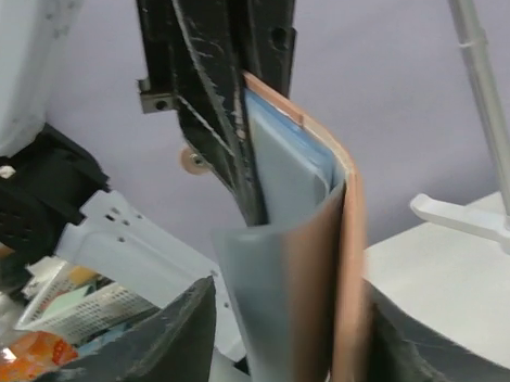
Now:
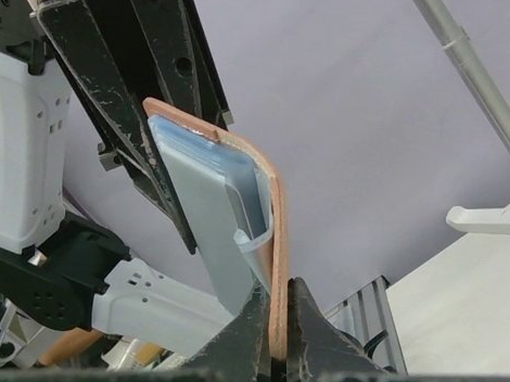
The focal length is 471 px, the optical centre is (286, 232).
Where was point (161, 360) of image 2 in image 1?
[98, 286]
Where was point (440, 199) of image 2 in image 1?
[408, 184]
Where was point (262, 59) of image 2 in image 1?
hidden
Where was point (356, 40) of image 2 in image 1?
[368, 7]
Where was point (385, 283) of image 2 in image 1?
hidden
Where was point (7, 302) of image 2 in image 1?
out of view
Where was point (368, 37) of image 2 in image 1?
[381, 7]
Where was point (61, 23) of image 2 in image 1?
moved
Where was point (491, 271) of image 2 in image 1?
[444, 265]
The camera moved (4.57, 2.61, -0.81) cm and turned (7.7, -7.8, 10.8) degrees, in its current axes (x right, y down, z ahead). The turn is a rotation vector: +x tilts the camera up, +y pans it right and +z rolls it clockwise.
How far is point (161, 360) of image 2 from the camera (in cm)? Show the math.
In image 1: (98, 286)
Lens distortion: small
With the camera's turn undone = (98, 286) rotated by (-7.7, 7.8, -10.8) degrees = (183, 376)
Disparity in x = 183 - 161 = 22 px
Pixels from centre = 183 - 286 = -103 px
Depth = (focal length * move right - pixels from centre * move ahead) / disparity = (471 * 4.57 - (-103) * (-0.81)) / 22 = (2152.47 - 83.43) / 22 = 2069.04 / 22 = 94.0 cm
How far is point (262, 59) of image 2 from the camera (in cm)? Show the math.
In image 1: hidden, so can't triangulate
Estimated depth ~ 63.2 cm
